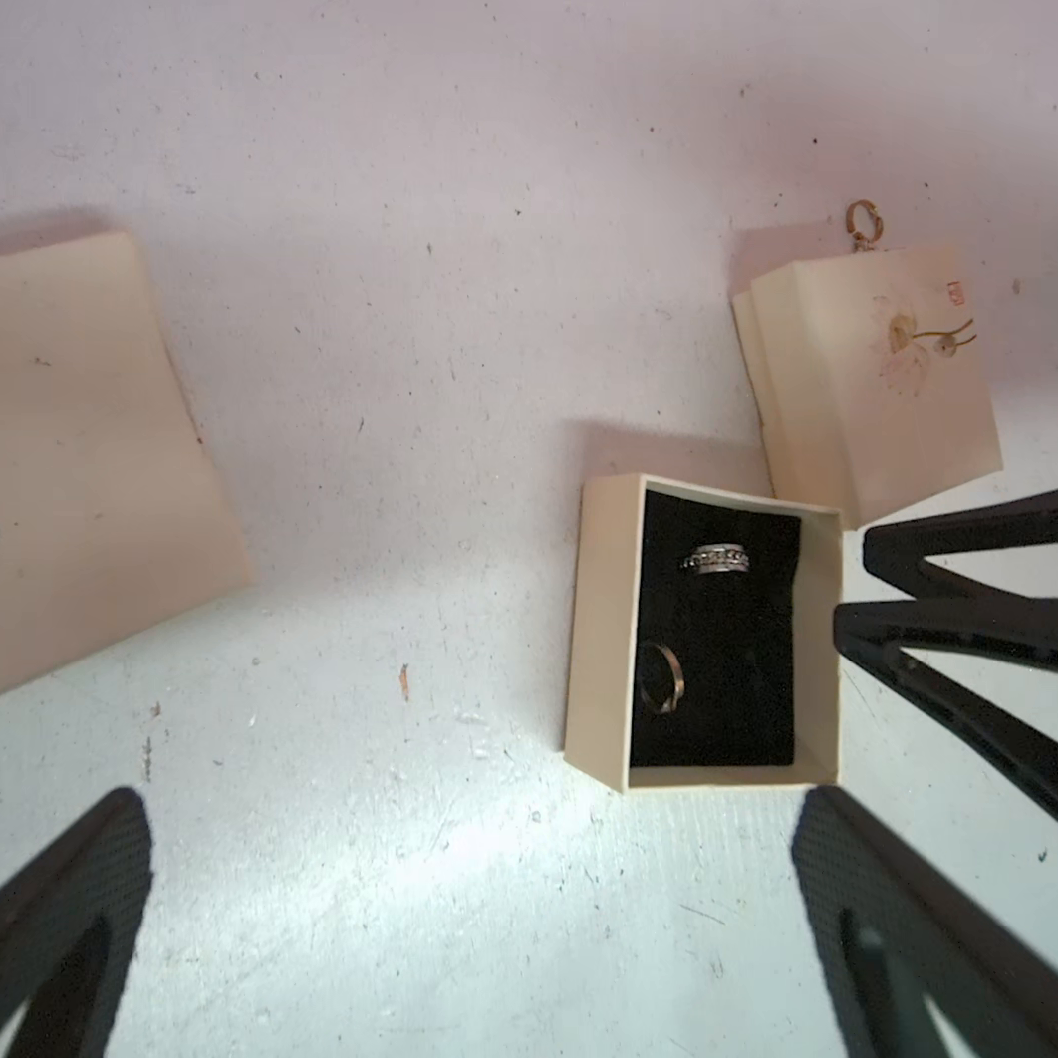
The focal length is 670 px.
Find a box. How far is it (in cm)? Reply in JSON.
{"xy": [862, 350], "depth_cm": 23.0}
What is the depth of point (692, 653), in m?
0.22
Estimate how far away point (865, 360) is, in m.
0.23
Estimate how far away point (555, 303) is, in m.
0.23
